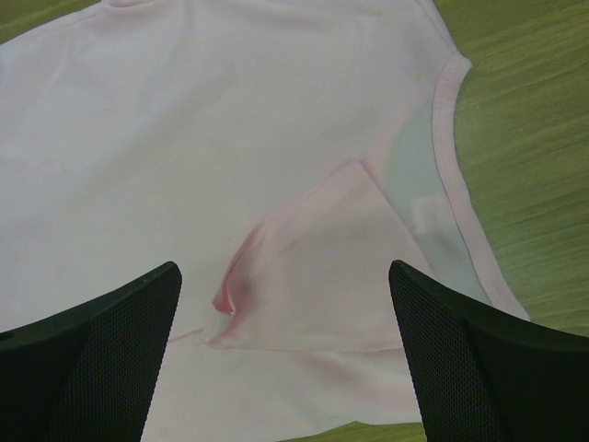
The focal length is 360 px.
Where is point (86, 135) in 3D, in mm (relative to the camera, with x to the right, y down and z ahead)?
(-163, -68, 278)

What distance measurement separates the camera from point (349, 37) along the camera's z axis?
0.789 feet

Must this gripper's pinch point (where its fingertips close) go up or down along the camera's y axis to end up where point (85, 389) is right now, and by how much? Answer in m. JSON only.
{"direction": "down", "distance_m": 0.019}

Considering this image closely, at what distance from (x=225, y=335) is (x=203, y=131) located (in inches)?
6.03

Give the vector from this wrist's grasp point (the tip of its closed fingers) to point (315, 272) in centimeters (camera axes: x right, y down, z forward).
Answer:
(1.9, 1.5, 10.9)

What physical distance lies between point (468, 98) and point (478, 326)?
19.7 centimetres

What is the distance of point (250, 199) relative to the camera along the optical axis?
0.857 feet

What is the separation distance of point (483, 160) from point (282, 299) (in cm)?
16.6

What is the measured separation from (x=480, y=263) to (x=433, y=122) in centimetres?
9.9

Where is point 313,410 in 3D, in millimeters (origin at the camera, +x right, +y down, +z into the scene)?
(12, 139, 267)

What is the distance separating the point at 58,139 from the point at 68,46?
71mm

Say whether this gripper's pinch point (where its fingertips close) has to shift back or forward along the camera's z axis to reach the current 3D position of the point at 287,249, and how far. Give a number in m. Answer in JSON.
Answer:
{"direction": "forward", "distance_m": 0.111}

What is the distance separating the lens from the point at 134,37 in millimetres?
265

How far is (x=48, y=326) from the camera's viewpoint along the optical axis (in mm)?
84

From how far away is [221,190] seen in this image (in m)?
0.264

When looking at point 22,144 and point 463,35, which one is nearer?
point 463,35

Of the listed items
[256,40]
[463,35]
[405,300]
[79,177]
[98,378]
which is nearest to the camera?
[98,378]

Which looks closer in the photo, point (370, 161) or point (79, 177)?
point (370, 161)

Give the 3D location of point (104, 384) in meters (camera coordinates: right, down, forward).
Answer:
(-0.049, 0.041, 0.091)

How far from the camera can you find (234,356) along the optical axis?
0.898ft

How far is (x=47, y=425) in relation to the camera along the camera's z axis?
0.235 feet

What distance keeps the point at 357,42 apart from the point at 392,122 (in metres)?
0.058

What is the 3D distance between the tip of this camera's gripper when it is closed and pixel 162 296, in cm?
4.7

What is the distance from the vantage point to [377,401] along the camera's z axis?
0.848ft

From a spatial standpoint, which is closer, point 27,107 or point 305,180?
point 305,180

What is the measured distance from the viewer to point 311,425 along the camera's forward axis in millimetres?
268

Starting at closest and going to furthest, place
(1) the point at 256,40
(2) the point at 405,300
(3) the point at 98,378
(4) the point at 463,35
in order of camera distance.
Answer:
(3) the point at 98,378 < (2) the point at 405,300 < (4) the point at 463,35 < (1) the point at 256,40
